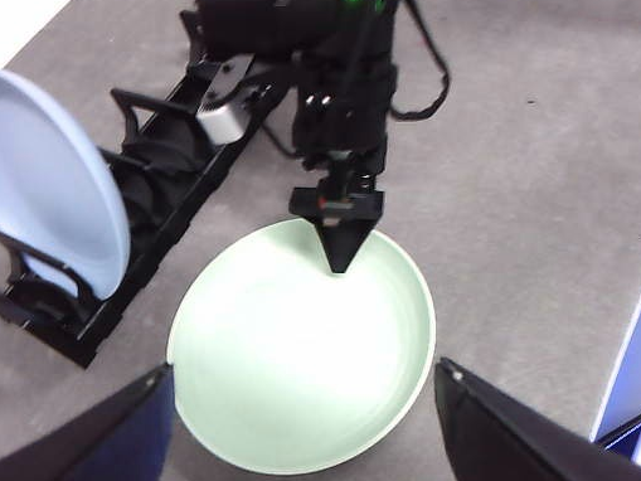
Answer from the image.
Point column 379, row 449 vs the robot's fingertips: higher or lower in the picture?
Point column 379, row 449 is lower in the picture.

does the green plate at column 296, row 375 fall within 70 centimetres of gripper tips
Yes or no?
yes

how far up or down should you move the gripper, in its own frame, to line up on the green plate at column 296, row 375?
Move 15.6 centimetres down.

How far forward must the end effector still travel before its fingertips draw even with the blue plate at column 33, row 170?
Roughly 35.5 centimetres ahead of the tips.

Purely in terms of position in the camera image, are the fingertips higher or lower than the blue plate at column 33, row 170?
The fingertips are lower in the camera image.

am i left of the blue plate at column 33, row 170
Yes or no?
no

